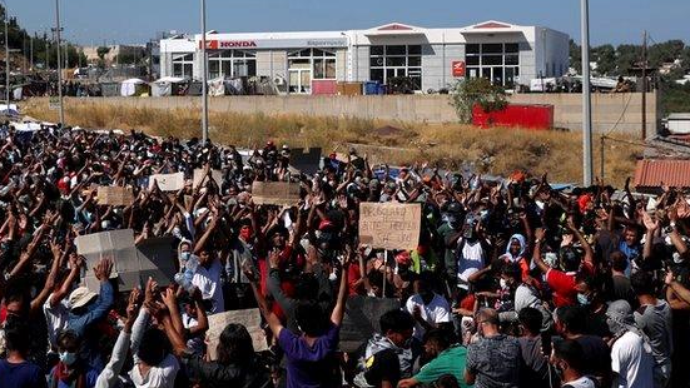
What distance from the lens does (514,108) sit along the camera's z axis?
6113 centimetres

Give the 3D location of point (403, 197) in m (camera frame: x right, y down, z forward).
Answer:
(0.87, 0.05, 17.65)

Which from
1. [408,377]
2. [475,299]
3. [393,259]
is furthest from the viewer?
[393,259]

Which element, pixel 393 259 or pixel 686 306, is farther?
pixel 393 259

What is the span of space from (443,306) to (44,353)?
3455 mm

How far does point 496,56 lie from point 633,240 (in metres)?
63.7

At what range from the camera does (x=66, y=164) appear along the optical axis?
25.1m

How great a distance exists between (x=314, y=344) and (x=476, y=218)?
23.6ft

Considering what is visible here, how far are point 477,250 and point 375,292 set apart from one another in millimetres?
2497

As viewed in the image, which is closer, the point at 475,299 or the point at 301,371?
the point at 301,371

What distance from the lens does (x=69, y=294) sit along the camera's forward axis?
9562 mm

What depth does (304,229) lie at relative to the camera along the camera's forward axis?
43.1 feet

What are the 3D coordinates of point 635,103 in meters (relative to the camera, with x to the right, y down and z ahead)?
(15.34, -4.79, 62.91)

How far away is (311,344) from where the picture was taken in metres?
7.62

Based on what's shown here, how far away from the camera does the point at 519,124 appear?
60.4m

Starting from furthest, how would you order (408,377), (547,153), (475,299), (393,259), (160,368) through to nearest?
(547,153) > (393,259) > (475,299) > (408,377) > (160,368)

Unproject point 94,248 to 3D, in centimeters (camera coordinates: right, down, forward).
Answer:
(-226, 49, 1074)

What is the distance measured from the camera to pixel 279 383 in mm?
8551

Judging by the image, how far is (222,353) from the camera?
7.37 meters

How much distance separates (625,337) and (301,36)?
70.9 metres

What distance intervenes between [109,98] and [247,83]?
27.7ft

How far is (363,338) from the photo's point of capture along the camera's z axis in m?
8.89

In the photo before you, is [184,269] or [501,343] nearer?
[501,343]
